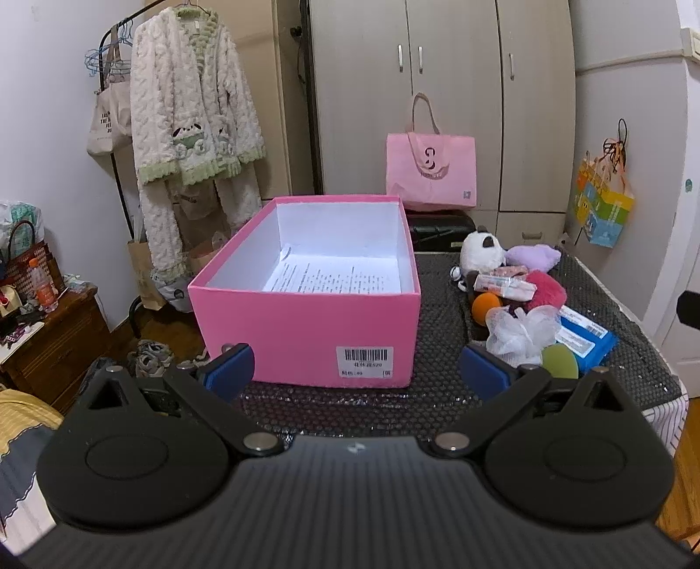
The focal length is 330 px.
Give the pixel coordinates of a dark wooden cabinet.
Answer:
(51,341)

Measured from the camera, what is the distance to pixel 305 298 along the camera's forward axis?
257 millimetres

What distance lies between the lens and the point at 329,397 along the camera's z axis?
0.969 feet

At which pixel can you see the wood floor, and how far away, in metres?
(127,332), 1.332 metres

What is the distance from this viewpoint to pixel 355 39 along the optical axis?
3.160 ft

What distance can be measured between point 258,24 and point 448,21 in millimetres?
754

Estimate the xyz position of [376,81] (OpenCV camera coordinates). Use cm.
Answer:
(8.2, -68.3, 103.4)

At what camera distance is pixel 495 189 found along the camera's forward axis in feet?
3.889

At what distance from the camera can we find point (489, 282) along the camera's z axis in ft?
1.241

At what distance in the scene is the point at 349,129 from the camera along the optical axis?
1126 millimetres

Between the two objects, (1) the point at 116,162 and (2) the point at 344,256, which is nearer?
(2) the point at 344,256

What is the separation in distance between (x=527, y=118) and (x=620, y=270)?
0.666 meters

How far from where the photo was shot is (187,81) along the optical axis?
2.680ft

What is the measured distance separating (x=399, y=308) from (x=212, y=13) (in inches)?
49.66

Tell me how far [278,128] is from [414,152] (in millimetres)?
575

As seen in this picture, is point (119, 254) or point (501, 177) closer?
point (501, 177)

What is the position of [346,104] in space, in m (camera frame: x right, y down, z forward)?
(-0.027, -0.605, 1.083)

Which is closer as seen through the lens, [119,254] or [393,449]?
[393,449]

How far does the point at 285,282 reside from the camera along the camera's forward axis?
48.7cm
